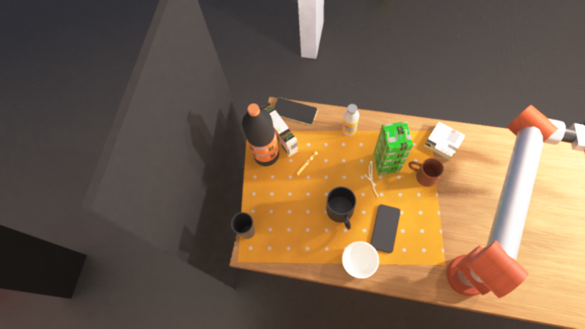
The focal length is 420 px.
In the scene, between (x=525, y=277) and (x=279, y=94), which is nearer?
(x=525, y=277)

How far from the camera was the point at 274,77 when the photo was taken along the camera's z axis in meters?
2.644

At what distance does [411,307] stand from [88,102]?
7.301ft

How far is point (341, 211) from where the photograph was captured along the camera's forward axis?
1.338m

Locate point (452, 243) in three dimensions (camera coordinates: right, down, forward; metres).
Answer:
(0.483, 0.240, 1.286)

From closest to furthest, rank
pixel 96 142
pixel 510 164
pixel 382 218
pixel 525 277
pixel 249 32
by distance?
pixel 525 277 < pixel 510 164 < pixel 382 218 < pixel 96 142 < pixel 249 32

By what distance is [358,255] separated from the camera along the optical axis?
128.4 cm

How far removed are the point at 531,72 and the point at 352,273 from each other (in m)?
2.014

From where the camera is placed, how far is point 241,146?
185.0cm

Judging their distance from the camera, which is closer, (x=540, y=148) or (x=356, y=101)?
(x=540, y=148)

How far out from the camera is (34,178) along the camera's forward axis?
2475mm

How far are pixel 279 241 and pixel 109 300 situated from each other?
134.1cm

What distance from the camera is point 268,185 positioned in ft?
4.553

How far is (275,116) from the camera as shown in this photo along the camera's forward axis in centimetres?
137.2

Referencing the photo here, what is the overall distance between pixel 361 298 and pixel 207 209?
3.390 ft

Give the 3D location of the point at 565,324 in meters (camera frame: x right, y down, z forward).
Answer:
(0.763, 0.447, 1.186)

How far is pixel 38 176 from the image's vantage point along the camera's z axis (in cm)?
247.8

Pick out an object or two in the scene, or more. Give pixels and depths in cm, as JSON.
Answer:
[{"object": "phone", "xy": [296, 111], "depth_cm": 147.7}, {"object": "box", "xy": [392, 147], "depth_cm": 118.4}, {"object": "mug", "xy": [341, 204], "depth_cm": 134.6}, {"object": "bottle", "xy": [350, 120], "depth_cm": 134.2}]
